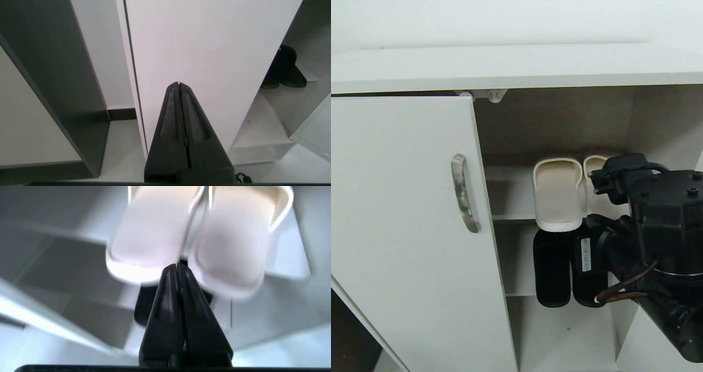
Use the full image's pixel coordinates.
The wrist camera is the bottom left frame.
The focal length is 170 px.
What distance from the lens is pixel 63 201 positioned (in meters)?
0.227

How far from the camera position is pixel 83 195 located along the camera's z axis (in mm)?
224

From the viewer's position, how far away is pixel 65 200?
225 mm

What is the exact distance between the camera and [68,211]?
0.733 feet

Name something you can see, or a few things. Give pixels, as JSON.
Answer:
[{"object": "white slippers", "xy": [155, 232]}]

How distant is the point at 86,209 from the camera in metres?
0.219

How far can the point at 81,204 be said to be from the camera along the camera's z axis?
22.0 centimetres

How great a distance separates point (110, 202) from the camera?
22.8cm
